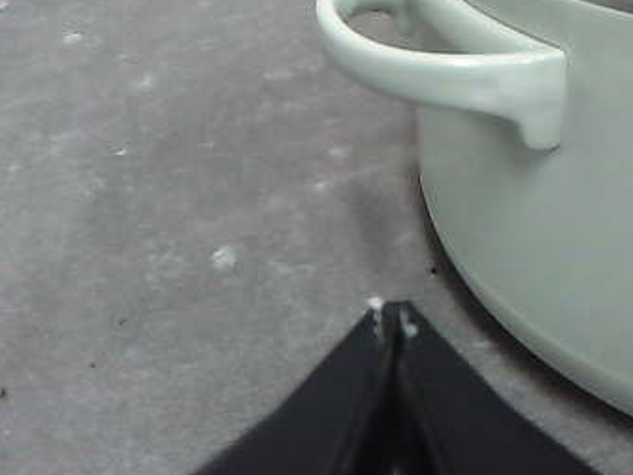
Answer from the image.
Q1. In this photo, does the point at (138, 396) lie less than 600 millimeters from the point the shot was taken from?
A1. yes

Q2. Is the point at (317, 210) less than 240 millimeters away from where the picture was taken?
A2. no

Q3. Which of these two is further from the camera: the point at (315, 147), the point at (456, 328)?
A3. point at (315, 147)

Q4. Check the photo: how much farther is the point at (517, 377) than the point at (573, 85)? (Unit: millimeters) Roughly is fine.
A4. 89

